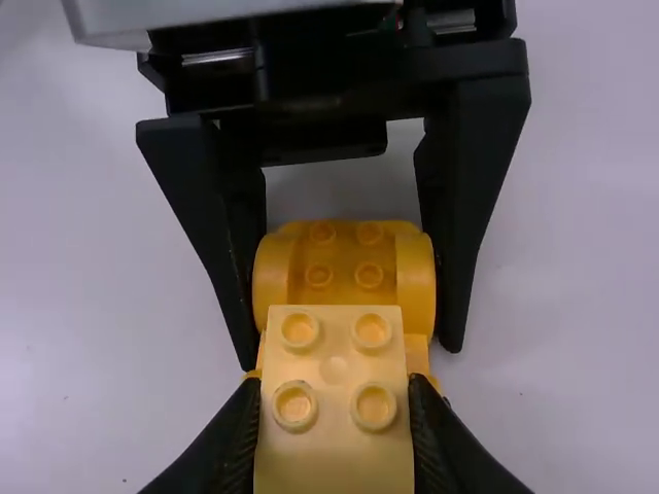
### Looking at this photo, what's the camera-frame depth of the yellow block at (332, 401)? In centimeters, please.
8.7 cm

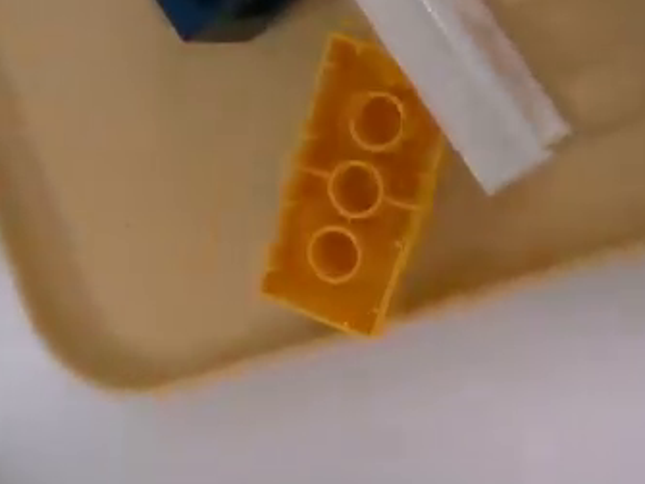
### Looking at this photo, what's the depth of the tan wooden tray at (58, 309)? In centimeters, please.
22.2 cm

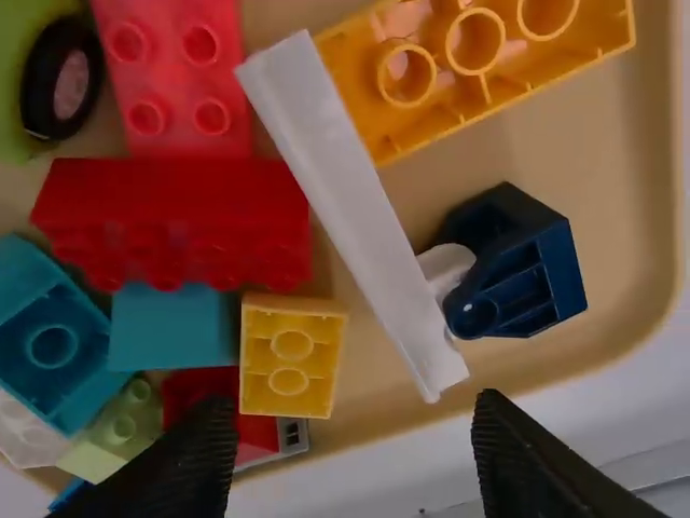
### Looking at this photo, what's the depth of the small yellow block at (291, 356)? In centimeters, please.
13.0 cm

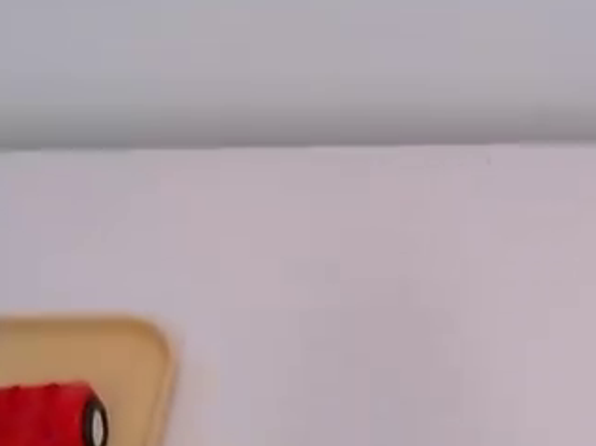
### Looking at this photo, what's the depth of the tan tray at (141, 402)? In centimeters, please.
35.6 cm

